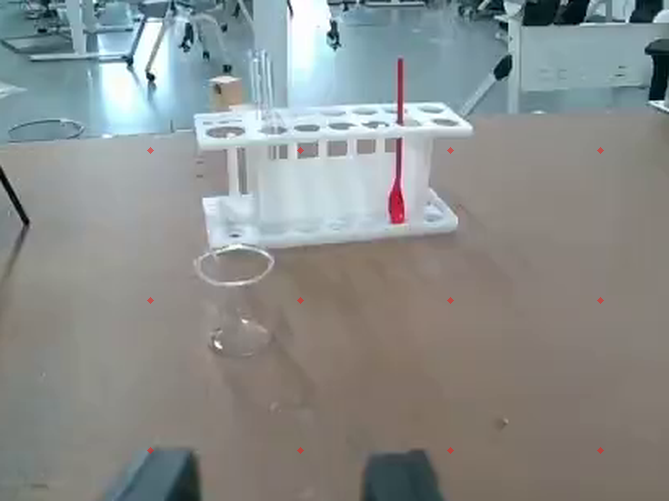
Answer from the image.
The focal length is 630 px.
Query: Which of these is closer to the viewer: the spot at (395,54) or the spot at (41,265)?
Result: the spot at (41,265)
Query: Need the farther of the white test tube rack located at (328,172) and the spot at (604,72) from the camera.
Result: the spot at (604,72)
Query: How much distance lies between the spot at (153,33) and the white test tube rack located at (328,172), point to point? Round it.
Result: 4.8 m
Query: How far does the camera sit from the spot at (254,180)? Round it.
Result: 0.5 m
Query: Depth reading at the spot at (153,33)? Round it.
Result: 4.9 m
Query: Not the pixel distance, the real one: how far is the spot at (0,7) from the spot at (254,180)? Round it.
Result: 6.8 m
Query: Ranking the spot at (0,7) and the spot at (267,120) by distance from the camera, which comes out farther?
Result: the spot at (0,7)
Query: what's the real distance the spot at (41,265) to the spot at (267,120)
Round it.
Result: 0.2 m
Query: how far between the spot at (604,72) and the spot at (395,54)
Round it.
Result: 2.1 m
